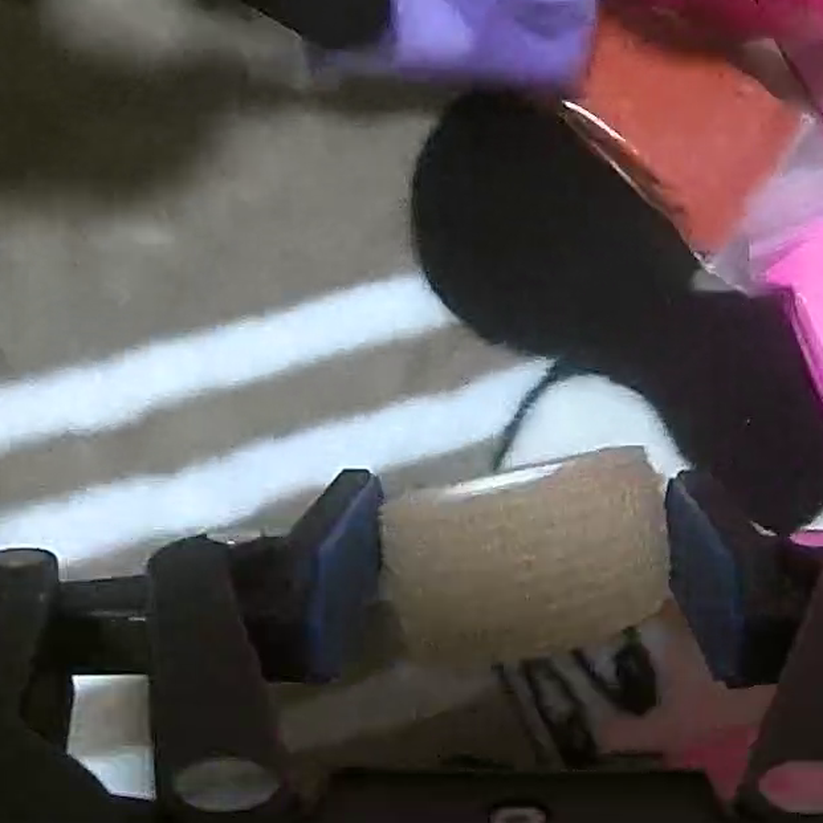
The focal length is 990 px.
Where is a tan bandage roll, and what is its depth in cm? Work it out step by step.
Location: (540, 558)
Edges: (386, 594), (665, 533)
Size in pixels = √((665 − 386)² + (594 − 533)²) = 286 px
True size ≈ 3.8 cm
Distance = focal length × true size / size in pixels = 990 × 3.8 / 286 = 13.2 cm
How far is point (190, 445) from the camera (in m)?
0.168
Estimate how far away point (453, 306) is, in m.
0.189
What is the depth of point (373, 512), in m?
0.126
